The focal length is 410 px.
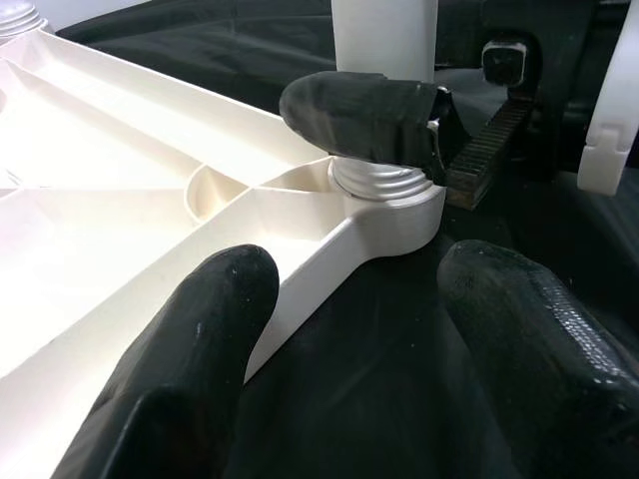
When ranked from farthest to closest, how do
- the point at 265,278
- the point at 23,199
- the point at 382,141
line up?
the point at 23,199 → the point at 382,141 → the point at 265,278

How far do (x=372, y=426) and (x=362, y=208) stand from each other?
80mm

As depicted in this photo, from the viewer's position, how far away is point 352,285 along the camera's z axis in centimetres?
17.6

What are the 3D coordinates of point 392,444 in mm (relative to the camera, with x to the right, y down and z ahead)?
(22, 64, 128)

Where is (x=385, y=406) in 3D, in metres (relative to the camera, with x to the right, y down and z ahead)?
(0.021, 0.056, 0.137)

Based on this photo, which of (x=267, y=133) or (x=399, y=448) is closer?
(x=399, y=448)

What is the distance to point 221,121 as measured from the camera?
0.243m

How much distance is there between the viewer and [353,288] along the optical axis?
0.175 m

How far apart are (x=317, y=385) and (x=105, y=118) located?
0.240 metres

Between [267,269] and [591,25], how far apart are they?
98mm

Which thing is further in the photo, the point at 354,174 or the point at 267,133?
the point at 267,133

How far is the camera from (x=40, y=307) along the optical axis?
182 millimetres

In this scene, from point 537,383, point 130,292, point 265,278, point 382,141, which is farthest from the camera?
point 130,292

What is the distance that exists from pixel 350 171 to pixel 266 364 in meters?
0.081

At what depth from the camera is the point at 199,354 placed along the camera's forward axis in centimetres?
6.1

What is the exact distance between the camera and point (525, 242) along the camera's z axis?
17.7 centimetres

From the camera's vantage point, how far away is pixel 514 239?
0.588 feet

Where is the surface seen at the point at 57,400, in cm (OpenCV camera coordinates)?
(-8.7, 5.3, 13.3)

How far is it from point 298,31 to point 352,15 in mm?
269

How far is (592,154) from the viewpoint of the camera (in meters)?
0.103

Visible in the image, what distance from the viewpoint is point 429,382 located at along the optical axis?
140mm

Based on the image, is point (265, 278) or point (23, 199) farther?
point (23, 199)

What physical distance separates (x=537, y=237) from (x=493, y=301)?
0.121m
